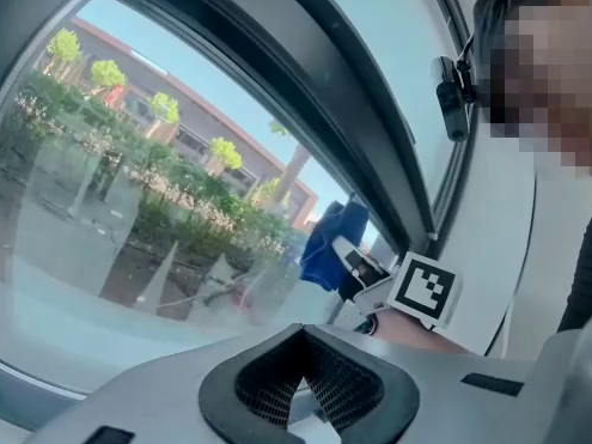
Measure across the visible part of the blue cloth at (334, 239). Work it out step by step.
Real span ≈ 14.0 cm
Edge pixels: (316, 283), (350, 201)
Span in the image = √((350 - 316)² + (283 - 201)²) = 89 px
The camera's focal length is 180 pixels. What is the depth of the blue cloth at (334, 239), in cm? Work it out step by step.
Distance from the camera = focal length × real span / span in the image = 180 × 14.0 / 89 = 28.3 cm
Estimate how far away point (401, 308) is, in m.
0.170
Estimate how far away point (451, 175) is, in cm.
49.3
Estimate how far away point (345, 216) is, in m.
0.269
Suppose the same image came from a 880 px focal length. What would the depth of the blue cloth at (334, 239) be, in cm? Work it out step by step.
Distance from the camera = focal length × real span / span in the image = 880 × 14.0 / 89 = 138.4 cm
